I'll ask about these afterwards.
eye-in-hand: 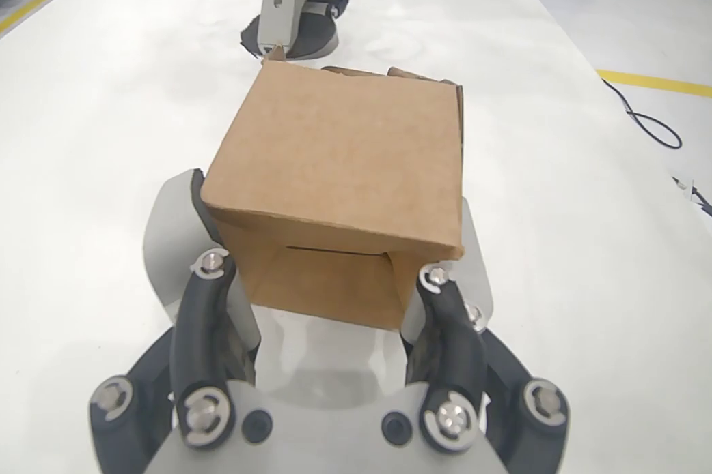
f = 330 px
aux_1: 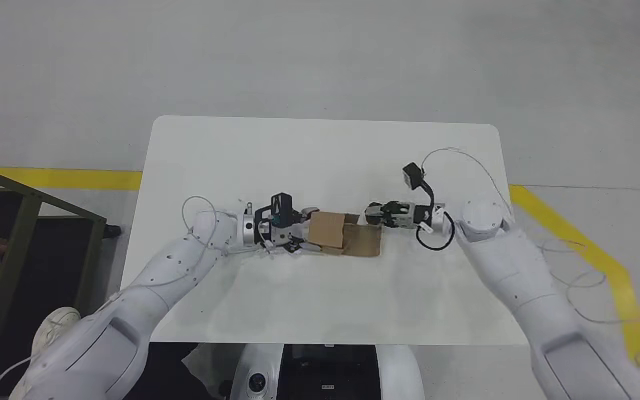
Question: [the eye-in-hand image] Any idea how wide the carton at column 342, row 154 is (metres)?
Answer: roughly 0.079 m

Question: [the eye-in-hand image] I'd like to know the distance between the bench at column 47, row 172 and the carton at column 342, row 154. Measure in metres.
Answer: Roughly 0.204 m.

